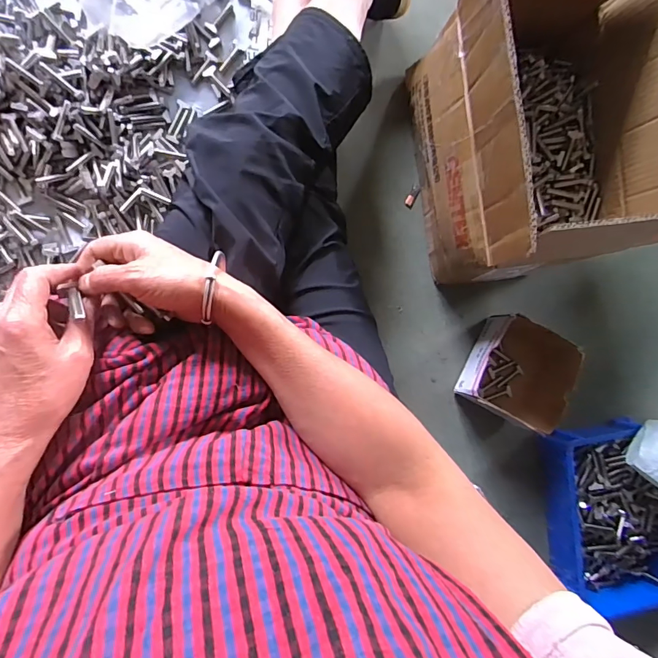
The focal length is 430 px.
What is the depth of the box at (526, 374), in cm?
68.5
